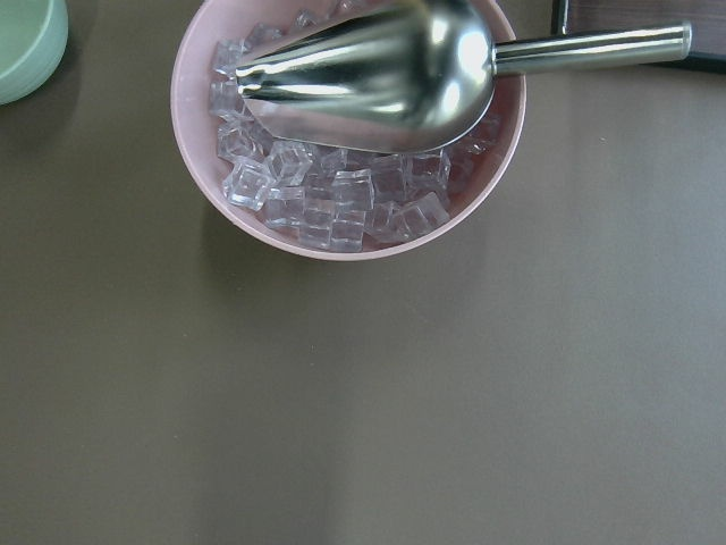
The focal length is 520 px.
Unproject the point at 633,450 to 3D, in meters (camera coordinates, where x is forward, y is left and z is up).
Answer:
(0.349, -0.179, -0.120)

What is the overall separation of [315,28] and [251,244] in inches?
6.04

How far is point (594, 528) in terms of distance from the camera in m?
0.341

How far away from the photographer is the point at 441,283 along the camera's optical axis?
0.372 m

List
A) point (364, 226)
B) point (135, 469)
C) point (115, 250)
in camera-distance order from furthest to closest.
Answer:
point (115, 250) → point (135, 469) → point (364, 226)

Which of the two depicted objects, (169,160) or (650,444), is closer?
(650,444)

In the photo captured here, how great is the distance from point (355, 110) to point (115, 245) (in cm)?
21.0

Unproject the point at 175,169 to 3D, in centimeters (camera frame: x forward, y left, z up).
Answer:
(39.1, 14.1, 7.5)

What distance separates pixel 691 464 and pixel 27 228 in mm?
493

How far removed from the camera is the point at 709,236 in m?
0.372

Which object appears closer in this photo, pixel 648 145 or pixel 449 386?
pixel 449 386

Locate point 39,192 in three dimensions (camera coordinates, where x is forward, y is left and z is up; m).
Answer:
(0.390, 0.243, 0.058)

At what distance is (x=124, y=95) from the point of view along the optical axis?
15.83 inches

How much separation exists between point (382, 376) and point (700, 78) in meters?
0.325

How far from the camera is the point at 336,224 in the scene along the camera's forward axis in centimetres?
33.1

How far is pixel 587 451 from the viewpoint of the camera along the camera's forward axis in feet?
1.148

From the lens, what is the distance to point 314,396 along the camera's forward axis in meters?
0.360

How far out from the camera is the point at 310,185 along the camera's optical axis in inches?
13.01

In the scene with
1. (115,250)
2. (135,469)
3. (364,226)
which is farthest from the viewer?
(115,250)

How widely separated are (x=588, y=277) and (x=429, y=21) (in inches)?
8.15

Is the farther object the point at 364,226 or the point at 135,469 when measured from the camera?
the point at 135,469

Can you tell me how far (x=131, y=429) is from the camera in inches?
14.15

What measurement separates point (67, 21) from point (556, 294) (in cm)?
41.2
